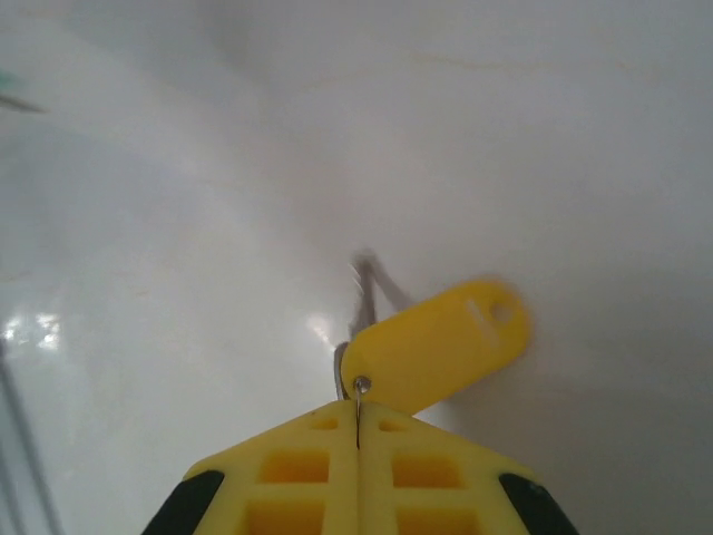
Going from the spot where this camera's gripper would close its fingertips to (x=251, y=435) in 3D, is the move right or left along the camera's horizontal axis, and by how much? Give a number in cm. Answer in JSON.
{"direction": "left", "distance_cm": 3.7}

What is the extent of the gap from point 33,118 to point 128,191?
12.4 cm

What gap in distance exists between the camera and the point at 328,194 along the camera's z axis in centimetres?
14.7

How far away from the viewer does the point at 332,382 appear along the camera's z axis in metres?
0.138

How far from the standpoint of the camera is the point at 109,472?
0.626 ft

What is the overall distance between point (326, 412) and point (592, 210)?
0.259ft

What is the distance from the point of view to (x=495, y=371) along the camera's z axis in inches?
4.44

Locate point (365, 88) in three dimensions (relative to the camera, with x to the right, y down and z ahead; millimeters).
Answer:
(4, -59, 144)

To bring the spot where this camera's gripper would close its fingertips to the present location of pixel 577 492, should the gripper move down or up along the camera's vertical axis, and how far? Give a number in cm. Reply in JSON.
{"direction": "down", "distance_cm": 1.8}

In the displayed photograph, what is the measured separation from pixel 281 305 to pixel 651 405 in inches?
4.26

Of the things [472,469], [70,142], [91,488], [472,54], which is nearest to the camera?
[472,469]

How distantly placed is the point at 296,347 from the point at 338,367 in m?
0.020

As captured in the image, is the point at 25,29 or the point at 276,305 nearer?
the point at 276,305

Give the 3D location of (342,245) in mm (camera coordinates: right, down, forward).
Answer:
(-4, -7, 142)

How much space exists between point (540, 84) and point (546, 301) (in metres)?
0.058

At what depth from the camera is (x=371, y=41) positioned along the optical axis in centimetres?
14.5

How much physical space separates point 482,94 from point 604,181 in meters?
0.041

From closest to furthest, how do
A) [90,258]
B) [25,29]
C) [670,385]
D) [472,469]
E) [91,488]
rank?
[472,469], [670,385], [91,488], [90,258], [25,29]

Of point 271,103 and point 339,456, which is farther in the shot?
point 271,103

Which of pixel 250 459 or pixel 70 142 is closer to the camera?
pixel 250 459

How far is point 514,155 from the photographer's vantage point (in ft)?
0.384

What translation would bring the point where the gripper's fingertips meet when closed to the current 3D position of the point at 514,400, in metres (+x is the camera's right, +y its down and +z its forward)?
(0.039, 0.000, 0.016)

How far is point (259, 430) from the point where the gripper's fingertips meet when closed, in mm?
70

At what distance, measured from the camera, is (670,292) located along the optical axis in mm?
96

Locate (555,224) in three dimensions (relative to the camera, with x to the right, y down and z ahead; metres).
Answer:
(0.051, -0.011, 0.110)

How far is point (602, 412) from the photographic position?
0.100 m

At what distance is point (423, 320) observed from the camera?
112 mm
